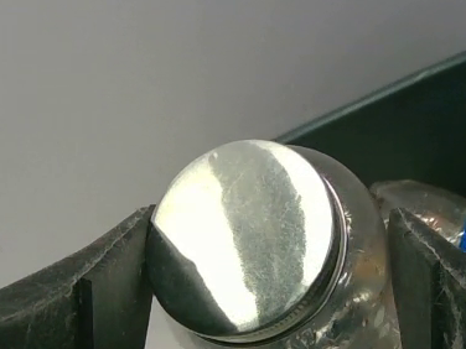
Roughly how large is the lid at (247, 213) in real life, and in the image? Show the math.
Actual span: about 5.2 cm
Edge pixels: (229, 341), (258, 141)
Span in pixels = sqrt((258 - 229)^2 + (341 - 141)^2) = 202 px
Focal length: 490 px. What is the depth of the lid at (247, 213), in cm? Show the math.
Depth = focal length * actual span / span in pixels = 490 * 5.2 / 202 = 12.6 cm
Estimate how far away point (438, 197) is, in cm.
31.9
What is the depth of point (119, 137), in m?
0.422
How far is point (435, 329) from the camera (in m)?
0.106
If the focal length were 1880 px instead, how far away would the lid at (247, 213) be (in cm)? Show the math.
Depth = focal length * actual span / span in pixels = 1880 * 5.2 / 202 = 48.4 cm
